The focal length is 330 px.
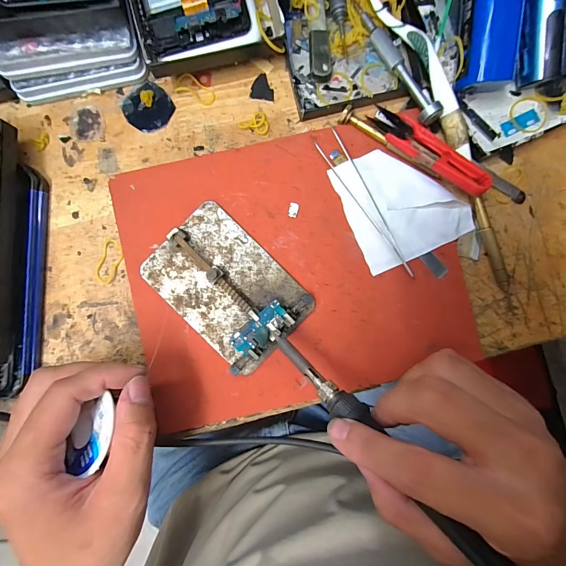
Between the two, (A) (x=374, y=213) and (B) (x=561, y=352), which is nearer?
(A) (x=374, y=213)

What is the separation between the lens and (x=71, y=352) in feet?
0.847

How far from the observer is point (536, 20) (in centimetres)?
23.1

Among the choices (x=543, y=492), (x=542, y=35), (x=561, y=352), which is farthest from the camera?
(x=561, y=352)

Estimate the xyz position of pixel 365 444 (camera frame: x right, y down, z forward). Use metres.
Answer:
(0.042, 0.082, 0.167)

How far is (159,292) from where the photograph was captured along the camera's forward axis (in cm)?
25.1

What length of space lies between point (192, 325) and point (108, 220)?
0.107 m

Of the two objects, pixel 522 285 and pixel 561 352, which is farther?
pixel 561 352

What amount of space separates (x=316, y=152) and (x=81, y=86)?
0.186 meters

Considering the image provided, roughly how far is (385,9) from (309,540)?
0.404m

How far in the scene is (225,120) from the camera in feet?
0.863

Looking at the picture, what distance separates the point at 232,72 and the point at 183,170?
0.088m

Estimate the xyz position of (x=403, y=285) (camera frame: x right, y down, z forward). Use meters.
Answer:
(0.094, 0.002, 0.257)

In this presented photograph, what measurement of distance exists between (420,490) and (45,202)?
0.311 metres

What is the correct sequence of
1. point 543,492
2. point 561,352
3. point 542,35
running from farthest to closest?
point 561,352
point 542,35
point 543,492

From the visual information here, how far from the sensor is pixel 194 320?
0.825 ft

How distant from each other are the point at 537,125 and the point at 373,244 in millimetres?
161

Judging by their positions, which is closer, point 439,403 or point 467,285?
point 439,403

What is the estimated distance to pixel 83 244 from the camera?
0.260 m

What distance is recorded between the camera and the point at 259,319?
238mm

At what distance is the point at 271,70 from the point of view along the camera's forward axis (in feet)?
0.862

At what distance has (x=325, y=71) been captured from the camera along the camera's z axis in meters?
0.251

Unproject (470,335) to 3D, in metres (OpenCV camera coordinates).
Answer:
(0.147, 0.041, 0.258)
